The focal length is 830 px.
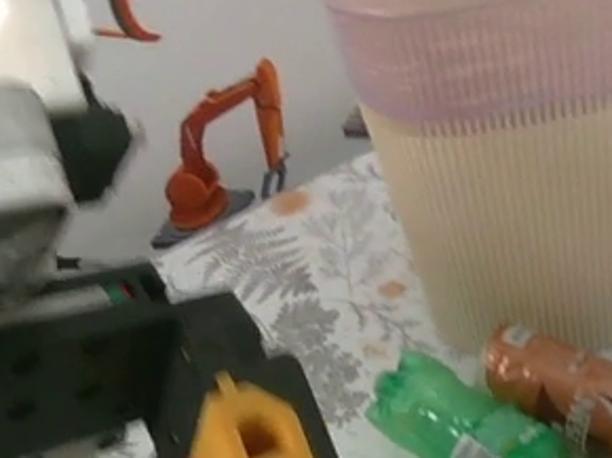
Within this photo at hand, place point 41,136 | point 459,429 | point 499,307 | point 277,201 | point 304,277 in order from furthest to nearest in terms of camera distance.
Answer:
1. point 277,201
2. point 304,277
3. point 499,307
4. point 459,429
5. point 41,136

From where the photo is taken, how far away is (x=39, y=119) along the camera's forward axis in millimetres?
131

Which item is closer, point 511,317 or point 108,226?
point 511,317

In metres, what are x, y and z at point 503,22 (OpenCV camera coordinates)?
(0.100, -0.105, 0.425)

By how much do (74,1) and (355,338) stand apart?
525 millimetres

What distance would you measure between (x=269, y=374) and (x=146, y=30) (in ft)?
2.121

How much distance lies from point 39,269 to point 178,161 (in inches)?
28.37

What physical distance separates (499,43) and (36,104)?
34.3cm

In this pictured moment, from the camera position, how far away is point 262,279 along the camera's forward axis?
74.4 centimetres

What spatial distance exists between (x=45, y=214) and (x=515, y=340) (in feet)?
1.456

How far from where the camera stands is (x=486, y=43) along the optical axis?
435 mm

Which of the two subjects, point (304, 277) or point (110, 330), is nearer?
point (110, 330)

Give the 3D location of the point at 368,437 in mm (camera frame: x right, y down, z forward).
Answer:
(42, 143, 580)

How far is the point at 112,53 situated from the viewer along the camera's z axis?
2.544 feet

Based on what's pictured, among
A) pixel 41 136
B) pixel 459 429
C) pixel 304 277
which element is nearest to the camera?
pixel 41 136

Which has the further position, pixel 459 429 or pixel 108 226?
pixel 108 226

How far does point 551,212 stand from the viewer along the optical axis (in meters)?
0.512

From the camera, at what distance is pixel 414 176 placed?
1.707 feet

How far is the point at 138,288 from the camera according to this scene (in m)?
0.197

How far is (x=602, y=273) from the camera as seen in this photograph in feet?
1.784

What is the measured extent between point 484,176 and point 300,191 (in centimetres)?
35.7

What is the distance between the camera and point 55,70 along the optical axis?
14.8cm

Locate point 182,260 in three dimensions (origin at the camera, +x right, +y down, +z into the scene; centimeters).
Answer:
(-12.0, 3.0, 79.7)
